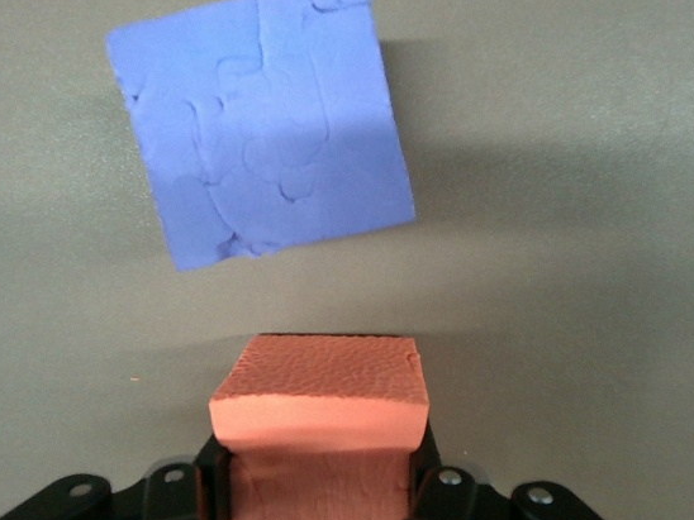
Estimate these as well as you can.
Query: How much further away from here is the surface at x=459, y=329 than the surface at x=152, y=75? Tell me briefly.
Result: Around 8 centimetres, I think.
Query: Using depth, how far is the surface at x=319, y=315 from the orange block near x=322, y=395? Tell me briefly.
Result: About 6 centimetres, straight-line.
Query: Check which of the surface at x=441, y=61 and the purple-blue cube near x=266, y=124 is farther from the camera. Tell me briefly.
Result: The surface at x=441, y=61 is further away.
Query: What is the direct line distance between the surface at x=185, y=77 and the purple-blue cube near x=266, y=124? Tell me briefly.
Result: 2 centimetres or so.
Query: How far is the orange block near x=322, y=395 from where the picture was taken? Tell me briefly.
Result: Estimated at 13 centimetres.
Query: Depth to the surface at x=390, y=437, please. Tell me briefly.
Result: Maybe 13 centimetres.
Query: From where this photo was taken, how far away is the surface at x=185, y=77? Tell me briefly.
Result: I'd estimate 11 centimetres.
Query: depth from camera for the surface at x=319, y=315
Tell me briefly.
Result: Roughly 19 centimetres.
